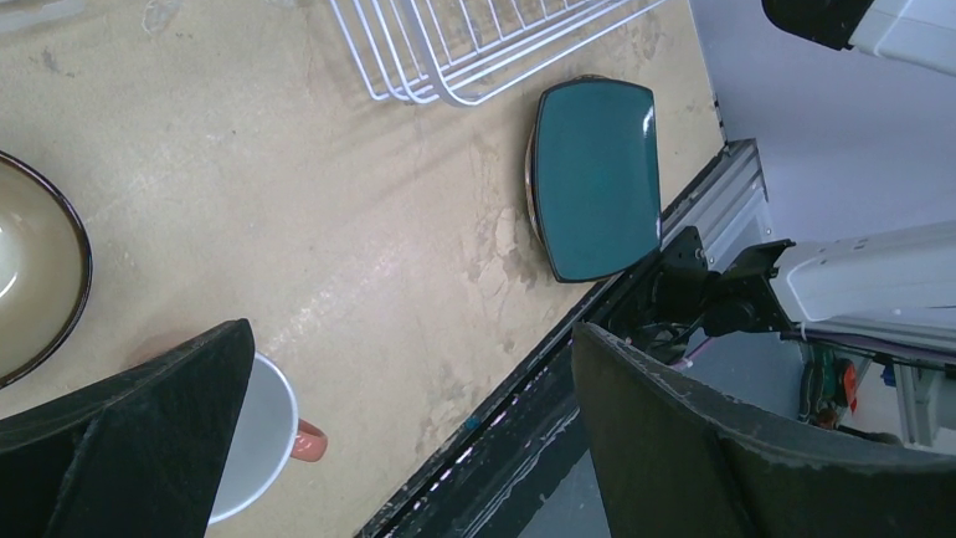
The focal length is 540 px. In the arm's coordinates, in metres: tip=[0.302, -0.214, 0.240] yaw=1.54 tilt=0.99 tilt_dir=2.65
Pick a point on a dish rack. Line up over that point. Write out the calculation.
Dish rack: pixel (463, 13)
Where the gripper would land: (215, 281)
Error right in the picture ≈ 0.190 m
Error up in the picture ≈ 0.218 m
Picture right, in the arm's axes = (cos(yaw), sin(yaw)) = (cos(1.54), sin(1.54)) = (0.031, 1.000)
Picture up, in the arm's axes = (-sin(yaw), cos(yaw)) = (-1.000, 0.031)
Move = error right × picture right + error up × picture up = 0.190 × (0.031, 1.000) + 0.218 × (-1.000, 0.031) = (-0.212, 0.197) m
New position = tip + move = (0.302, -0.214) + (-0.212, 0.197) = (0.090, -0.017) m
Distance to move = √((-0.212)² + 0.197²) = 0.289 m
Lined up to begin with (within 0.02 m)? 0.289 ≥ 0.02, so no
